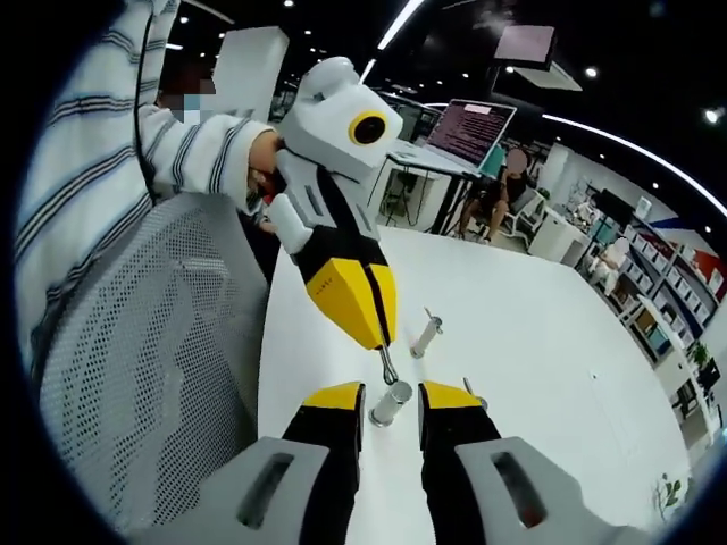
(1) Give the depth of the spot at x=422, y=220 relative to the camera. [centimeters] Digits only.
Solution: 222.9
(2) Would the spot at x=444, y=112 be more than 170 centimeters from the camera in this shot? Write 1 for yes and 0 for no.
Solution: 0
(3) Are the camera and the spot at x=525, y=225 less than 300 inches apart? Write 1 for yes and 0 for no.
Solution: 1
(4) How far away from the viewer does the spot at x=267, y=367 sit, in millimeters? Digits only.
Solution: 223
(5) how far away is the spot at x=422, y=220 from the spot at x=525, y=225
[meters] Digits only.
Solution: 1.973
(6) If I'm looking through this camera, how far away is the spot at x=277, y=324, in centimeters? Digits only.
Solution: 27.1
